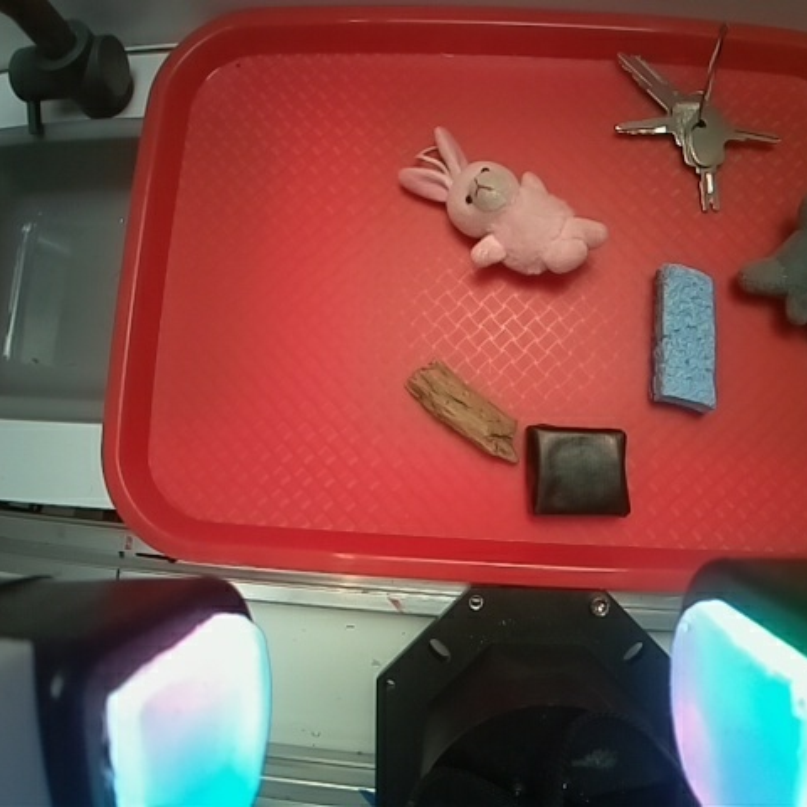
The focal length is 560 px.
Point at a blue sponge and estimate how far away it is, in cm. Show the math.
Pixel: (685, 348)
Edge pixels: (683, 266), (683, 406)
Apparent size = 406 - 266 = 140 px
Real size ~ 6.8 cm
Depth = focal length * real size / apparent size = 560 * 6.8 / 140 = 27.2 cm
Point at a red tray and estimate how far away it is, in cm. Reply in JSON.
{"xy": [291, 284], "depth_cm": 29.8}
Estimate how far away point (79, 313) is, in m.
0.305
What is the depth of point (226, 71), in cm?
31.3
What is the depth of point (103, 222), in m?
0.310
